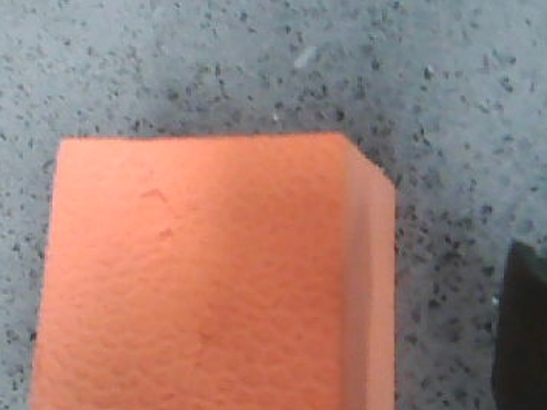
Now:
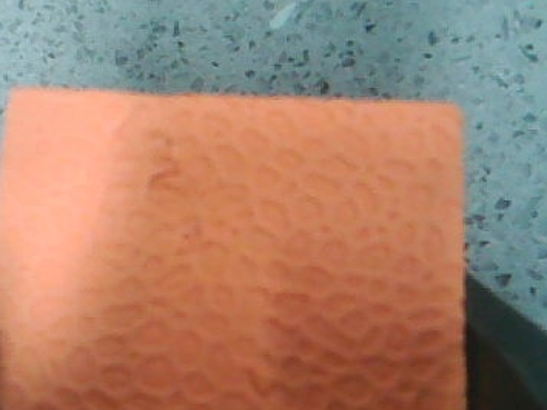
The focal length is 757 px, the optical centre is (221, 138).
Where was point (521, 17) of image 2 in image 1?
[499, 55]
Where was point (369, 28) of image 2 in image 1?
[375, 66]
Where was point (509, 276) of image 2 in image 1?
[492, 268]
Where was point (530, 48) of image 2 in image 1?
[507, 81]
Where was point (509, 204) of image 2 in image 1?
[491, 209]
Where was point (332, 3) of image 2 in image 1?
[344, 46]
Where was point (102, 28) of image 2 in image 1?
[157, 70]
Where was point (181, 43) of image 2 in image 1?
[221, 81]
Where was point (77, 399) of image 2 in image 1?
moved
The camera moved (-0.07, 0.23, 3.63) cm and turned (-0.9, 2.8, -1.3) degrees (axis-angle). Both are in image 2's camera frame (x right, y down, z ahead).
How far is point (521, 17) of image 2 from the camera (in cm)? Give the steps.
Same point in image 1: (499, 55)
Lens distortion: small
Without the rotation = (499, 55) rotated by (0.9, -2.8, 1.3) degrees = (460, 50)
Parallax in x = 460 − 521 = -61 px
Pixels from centre = 460 − 221 = 239 px
Depth = (focal length × move right − pixels from centre × move ahead) / parallax = (757 × (-0.07) − 239 × 3.63) / (-61) = (-52.99 − 867.57) / (-61) = -920.56 / (-61) = 15.1 cm
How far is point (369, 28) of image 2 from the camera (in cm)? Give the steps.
Same point in image 1: (375, 66)
Lens distortion: small
Without the rotation = (375, 66) rotated by (0.9, -2.8, 1.3) degrees = (339, 58)
Parallax in x = 339 − 369 = -30 px
Pixels from centre = 339 − 221 = 118 px
Depth = (focal length × move right − pixels from centre × move ahead) / parallax = (757 × (-0.07) − 118 × 3.63) / (-30) = (-52.99 − 428.34) / (-30) = -481.33 / (-30) = 16.0 cm
